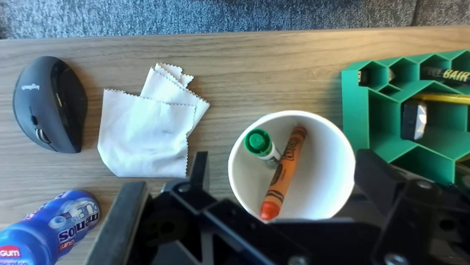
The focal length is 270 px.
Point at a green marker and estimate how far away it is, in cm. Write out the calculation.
Position in the image: (260, 146)
Edge pixels: (257, 156), (270, 139)
Size in the image = √((270 - 257)² + (156 - 139)²) = 21 px
Physical size ≈ 1.5 cm
Depth = focal length · physical size / size in the image = 270 · 1.5 / 21 = 19.3 cm
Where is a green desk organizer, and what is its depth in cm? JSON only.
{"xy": [426, 156], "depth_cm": 22.0}
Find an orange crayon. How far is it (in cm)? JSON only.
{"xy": [271, 204], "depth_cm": 20.0}
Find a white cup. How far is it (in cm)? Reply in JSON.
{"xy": [322, 183], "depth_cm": 22.4}
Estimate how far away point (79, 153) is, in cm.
32.1
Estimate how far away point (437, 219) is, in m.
0.09
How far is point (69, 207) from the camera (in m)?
0.29
